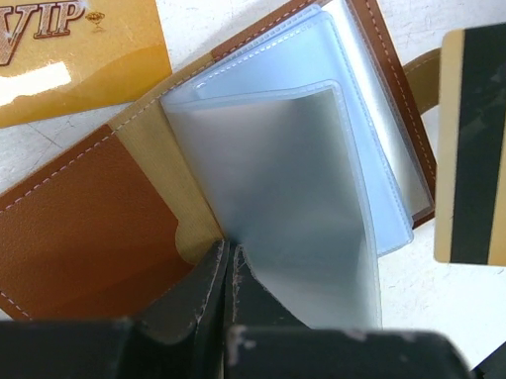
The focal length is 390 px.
Would turning the camera left swing it toward or away from the brown card holder located at x=103, y=228?
Answer:
toward
Is the gold credit card located at x=499, y=89 inside a full-height crop that spans from the image's right edge to the gripper?
Answer:
yes
If you guide a person sharing the camera's view toward the gold credit card located at x=499, y=89 by clock directions, with 12 straight ahead, is it closer to 3 o'clock or 9 o'clock?
Answer:
3 o'clock
